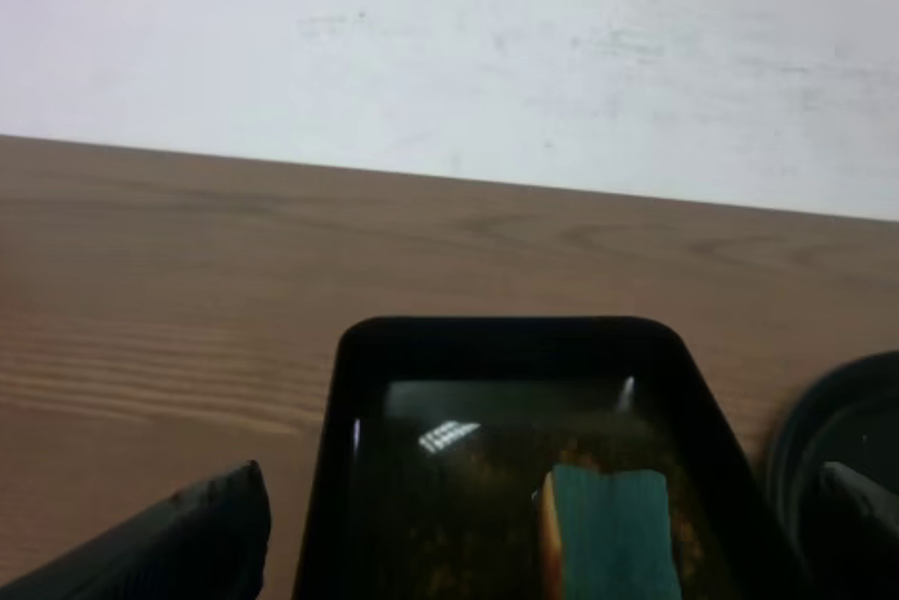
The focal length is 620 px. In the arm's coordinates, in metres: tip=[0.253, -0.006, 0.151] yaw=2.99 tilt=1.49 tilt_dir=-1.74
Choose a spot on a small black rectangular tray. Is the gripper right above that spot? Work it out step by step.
Small black rectangular tray: at (493, 381)
Where the gripper would land: below the image
Offset right in the image ≈ -0.007 m
Offset up in the image ≈ 0.209 m
Image right, in the arm's axes = (cos(yaw), sin(yaw)) = (cos(2.99), sin(2.99)) = (-0.989, 0.151)
Image up, in the arm's axes = (-sin(yaw), cos(yaw)) = (-0.151, -0.989)
Move = offset right × image right + offset up × image up = -0.007 × (-0.989, 0.151) + 0.209 × (-0.151, -0.989) = (-0.025, -0.208) m
Target = tip + move = (0.253, -0.006) + (-0.025, -0.208) = (0.228, -0.214) m
Length of the move = √((-0.025)² + (-0.208)²) = 0.209 m
Lined up (within 0.02 m)? 0.209 ≥ 0.02, so no
